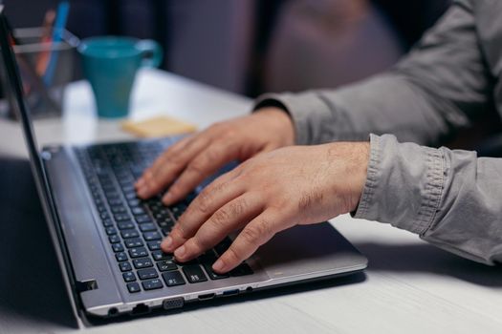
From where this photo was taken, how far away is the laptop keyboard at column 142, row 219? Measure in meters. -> Around 0.818 m.
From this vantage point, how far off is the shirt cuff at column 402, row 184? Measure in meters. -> Around 0.761 m.
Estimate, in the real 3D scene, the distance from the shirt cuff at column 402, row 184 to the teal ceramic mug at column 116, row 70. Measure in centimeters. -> Around 45.5 cm.
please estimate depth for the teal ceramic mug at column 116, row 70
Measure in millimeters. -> Around 1099 mm.
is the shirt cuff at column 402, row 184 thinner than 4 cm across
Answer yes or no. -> No.
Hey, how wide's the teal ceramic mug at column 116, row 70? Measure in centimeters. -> Around 9.7 cm.
